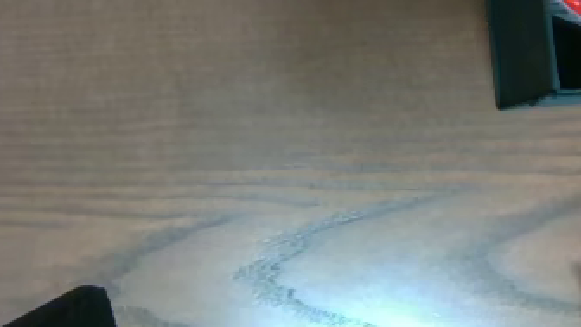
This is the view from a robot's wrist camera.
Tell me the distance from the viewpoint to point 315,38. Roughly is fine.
It's 30 centimeters away.
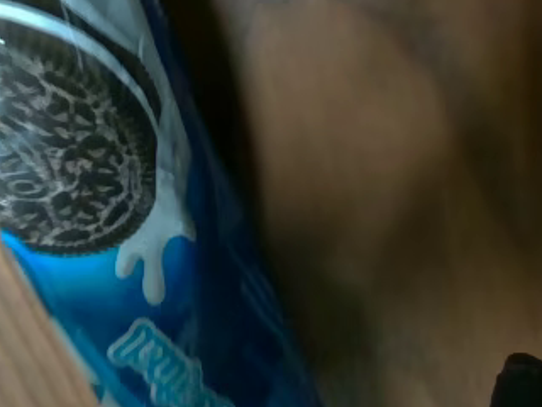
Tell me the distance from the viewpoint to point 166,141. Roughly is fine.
It's 9 centimeters away.
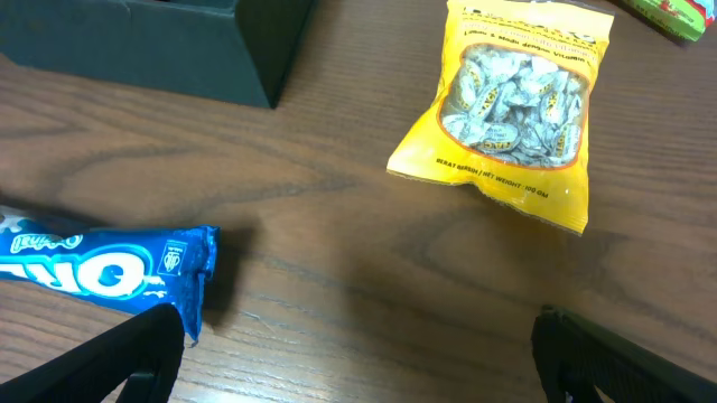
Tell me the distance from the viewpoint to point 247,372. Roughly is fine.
It's 19 centimeters away.
